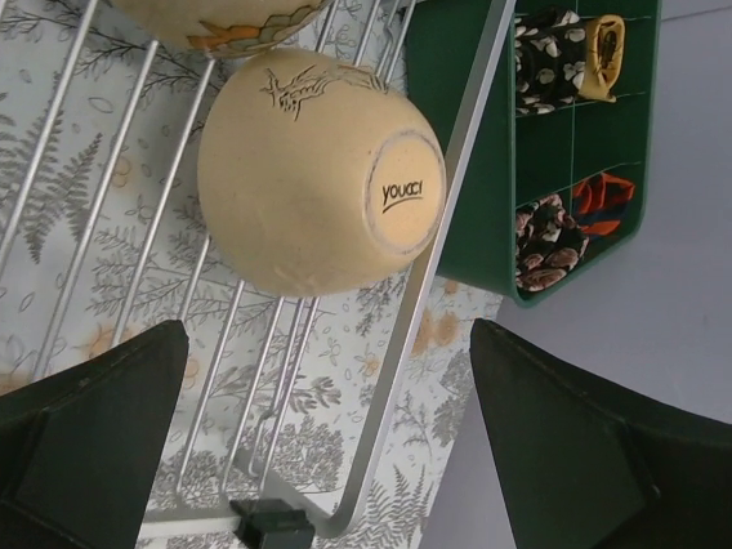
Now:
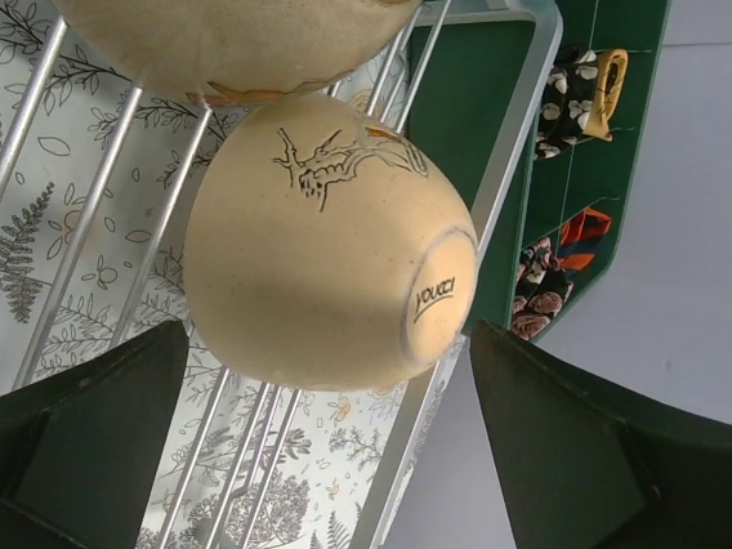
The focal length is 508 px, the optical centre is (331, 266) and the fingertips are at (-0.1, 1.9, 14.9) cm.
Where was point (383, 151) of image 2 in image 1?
[348, 76]
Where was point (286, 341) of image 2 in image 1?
[278, 231]
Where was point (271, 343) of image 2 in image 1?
[267, 235]
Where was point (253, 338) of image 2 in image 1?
[253, 233]
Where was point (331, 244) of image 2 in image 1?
[304, 143]
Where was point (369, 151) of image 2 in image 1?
[336, 77]
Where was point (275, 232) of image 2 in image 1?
[261, 141]
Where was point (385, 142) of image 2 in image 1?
[352, 72]
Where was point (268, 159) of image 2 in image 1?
[256, 90]
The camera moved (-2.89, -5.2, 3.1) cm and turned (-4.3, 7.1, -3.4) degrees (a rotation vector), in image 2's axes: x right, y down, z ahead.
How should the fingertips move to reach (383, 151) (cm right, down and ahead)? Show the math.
Same point in image 1: (348, 76)
Lens distortion: small
With the camera's turn undone = (348, 76) rotated by (4.3, -7.1, 3.4) degrees = (297, 30)
Shift in y = 30 − 151 = -121 px
Pixels from centre = 30 − 266 = -236 px
Depth = (focal length × move down − pixels from centre × move ahead) / shift = (508 × (-5.2) − (-236) × 3.1) / (-121) = (-2641.6 − (-731.6)) / (-121) = -1910 / (-121) = 15.8 cm
Right of the camera = (x − centre x) × depth / focal length = (383 − 331) × 15.8 / 508 = 1.6 cm
Down from the camera = (y − centre y) × depth / focal length = (151 − 266) × 15.8 / 508 = -3.6 cm
Offset = (right, down, depth) − fingertips = (1.6, -3.6, 15.8) − (-0.1, 1.9, 14.9) = (1.7, -5.5, 0.9) cm
If I closed now, would that point be between the fingertips? no
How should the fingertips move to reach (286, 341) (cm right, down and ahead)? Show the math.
Same point in image 1: (278, 231)
Lens distortion: small
With the camera's turn undone = (278, 231) rotated by (4.3, -7.1, 3.4) degrees = (216, 186)
Shift in y = 186 − 341 = -155 px
Pixels from centre = 186 − 266 = -80 px
Depth = (focal length × move down − pixels from centre × move ahead) / shift = (508 × (-5.2) − (-80) × 3.1) / (-155) = (-2641.6 − (-248)) / (-155) = -2393.6 / (-155) = 15.4 cm
Right of the camera = (x − centre x) × depth / focal length = (286 − 331) × 15.4 / 508 = -1.4 cm
Down from the camera = (y − centre y) × depth / focal length = (341 − 266) × 15.4 / 508 = 2.3 cm
Offset = (right, down, depth) − fingertips = (-1.4, 2.3, 15.4) − (-0.1, 1.9, 14.9) = (-1.3, 0.4, 0.5) cm
If I closed now, would that point be between the fingertips? yes
